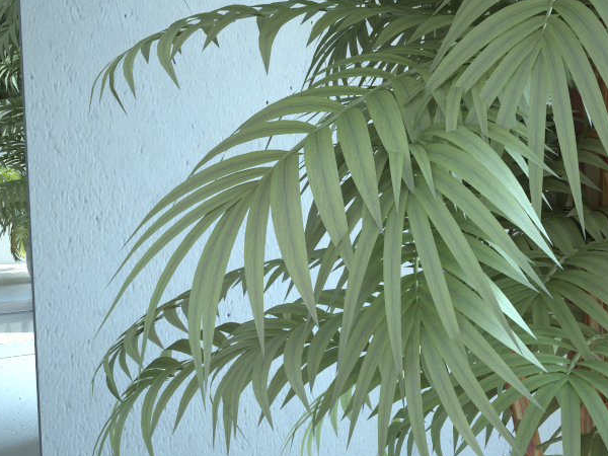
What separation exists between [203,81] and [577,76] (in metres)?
1.29

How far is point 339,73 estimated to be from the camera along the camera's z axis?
0.62 m

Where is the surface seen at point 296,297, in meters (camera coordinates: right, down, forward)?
(-0.02, 0.14, 1.89)

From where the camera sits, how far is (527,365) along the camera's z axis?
59 cm

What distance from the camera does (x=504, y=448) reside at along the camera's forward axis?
2.16 m

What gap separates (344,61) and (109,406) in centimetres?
126

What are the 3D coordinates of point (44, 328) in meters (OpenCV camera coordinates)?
(-0.48, 0.19, 1.67)

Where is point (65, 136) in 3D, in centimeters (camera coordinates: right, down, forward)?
(-45, -17, 165)

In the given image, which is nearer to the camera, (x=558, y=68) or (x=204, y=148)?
(x=558, y=68)

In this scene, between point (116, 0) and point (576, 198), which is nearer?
point (576, 198)

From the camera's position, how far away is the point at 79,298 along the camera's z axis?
1.69m

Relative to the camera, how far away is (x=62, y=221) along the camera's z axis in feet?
5.47

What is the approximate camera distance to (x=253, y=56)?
1804mm

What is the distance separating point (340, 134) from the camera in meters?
0.54

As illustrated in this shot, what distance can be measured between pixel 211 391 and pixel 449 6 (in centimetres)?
110

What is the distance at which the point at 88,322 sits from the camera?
1.71m

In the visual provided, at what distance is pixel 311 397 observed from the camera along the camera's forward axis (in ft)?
6.33

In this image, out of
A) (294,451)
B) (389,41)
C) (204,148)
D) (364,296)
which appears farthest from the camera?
(294,451)

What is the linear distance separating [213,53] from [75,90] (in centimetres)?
29

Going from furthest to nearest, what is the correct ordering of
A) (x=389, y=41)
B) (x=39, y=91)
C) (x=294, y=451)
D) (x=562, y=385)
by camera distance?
1. (x=294, y=451)
2. (x=39, y=91)
3. (x=389, y=41)
4. (x=562, y=385)

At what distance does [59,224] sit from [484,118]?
126cm

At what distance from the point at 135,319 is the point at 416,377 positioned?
1321 mm

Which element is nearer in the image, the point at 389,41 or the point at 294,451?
the point at 389,41
